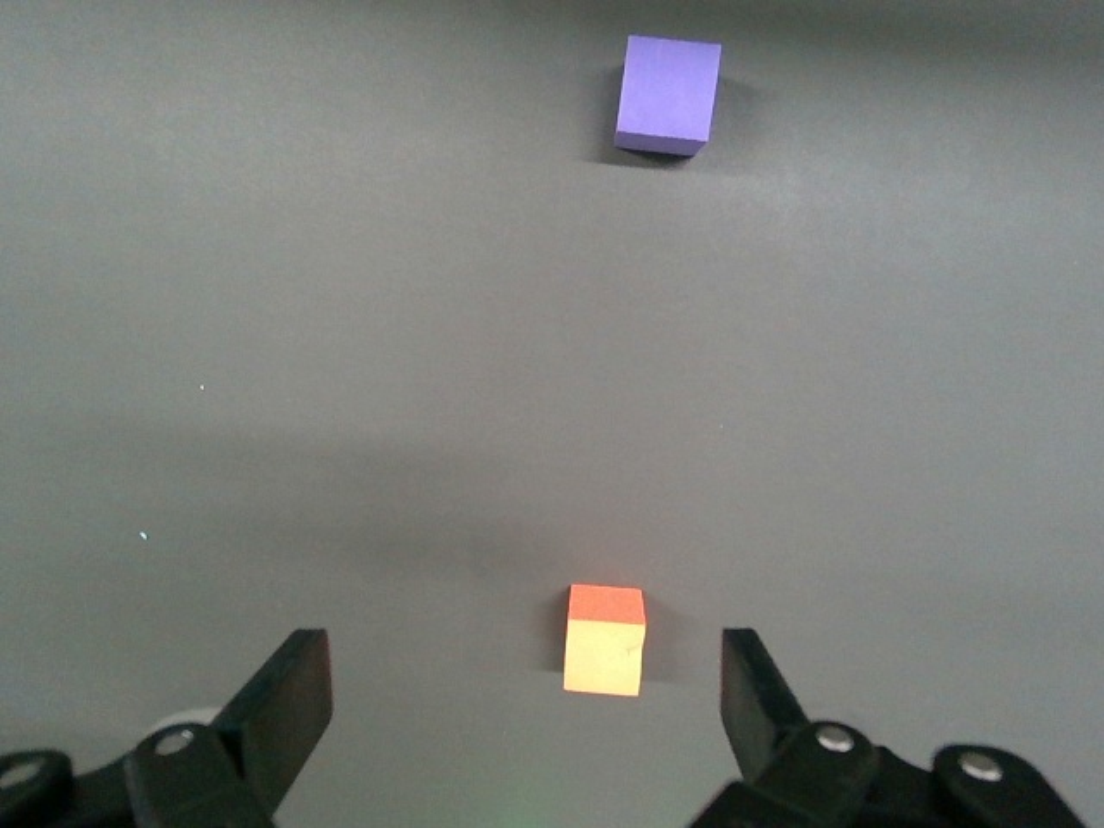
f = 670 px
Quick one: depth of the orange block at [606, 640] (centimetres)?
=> Looking through the camera, the orange block at [606, 640] is about 51.5 centimetres away.
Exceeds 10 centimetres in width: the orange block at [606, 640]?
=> No.
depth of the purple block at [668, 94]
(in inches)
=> Relative to the camera, the purple block at [668, 94] sits at a depth of 17.0 inches.
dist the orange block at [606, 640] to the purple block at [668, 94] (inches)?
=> The distance separating the orange block at [606, 640] and the purple block at [668, 94] is roughly 15.5 inches.
